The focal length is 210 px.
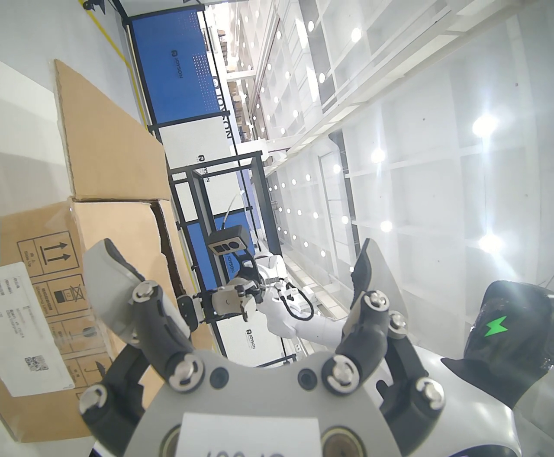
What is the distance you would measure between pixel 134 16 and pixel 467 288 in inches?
271.44

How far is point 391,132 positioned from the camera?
4.170 meters

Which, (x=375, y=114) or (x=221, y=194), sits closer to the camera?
(x=221, y=194)

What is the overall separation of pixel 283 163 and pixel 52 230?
689.9 centimetres

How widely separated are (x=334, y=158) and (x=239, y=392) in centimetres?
574.5

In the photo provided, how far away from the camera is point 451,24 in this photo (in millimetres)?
2901

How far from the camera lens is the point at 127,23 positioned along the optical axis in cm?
242.9

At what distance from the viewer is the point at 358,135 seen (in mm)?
4605

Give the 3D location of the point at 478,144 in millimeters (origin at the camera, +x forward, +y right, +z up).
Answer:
(3176, 3546, 1461)

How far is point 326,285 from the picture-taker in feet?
21.771

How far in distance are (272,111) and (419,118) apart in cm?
383.5

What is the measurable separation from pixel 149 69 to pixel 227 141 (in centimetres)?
135.4

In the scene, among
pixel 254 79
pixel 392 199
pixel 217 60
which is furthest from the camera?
pixel 254 79

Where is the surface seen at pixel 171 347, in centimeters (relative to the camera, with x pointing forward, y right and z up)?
(6.4, -3.0, -3.6)

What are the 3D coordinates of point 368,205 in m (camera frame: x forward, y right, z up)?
(4.943, 2.500, 0.646)

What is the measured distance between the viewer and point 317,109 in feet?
15.950

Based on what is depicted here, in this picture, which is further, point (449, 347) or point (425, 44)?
point (449, 347)

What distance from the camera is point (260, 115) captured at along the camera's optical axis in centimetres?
616.5

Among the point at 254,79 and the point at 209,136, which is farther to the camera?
the point at 254,79

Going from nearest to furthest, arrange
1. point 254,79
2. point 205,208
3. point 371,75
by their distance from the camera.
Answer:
point 205,208 < point 371,75 < point 254,79

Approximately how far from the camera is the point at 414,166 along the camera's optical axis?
404.8 centimetres

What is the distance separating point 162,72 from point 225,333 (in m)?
3.865

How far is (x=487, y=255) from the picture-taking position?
331.2cm
